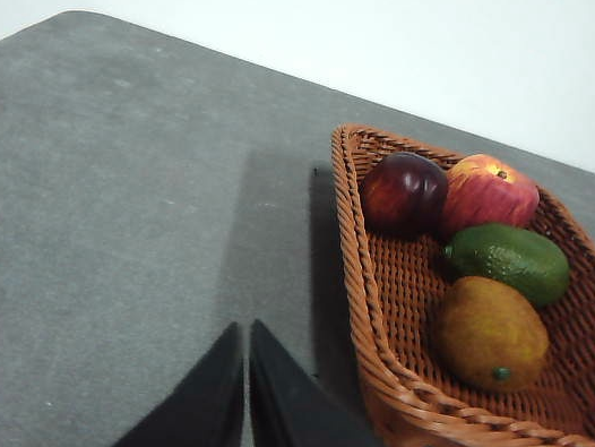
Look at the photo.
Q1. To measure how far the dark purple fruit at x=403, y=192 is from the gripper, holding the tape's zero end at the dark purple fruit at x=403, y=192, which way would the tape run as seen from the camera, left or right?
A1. Left

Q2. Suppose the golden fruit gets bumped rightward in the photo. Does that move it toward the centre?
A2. No

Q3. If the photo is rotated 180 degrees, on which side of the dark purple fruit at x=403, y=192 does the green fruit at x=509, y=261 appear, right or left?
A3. Left

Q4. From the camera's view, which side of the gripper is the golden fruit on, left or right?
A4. Right

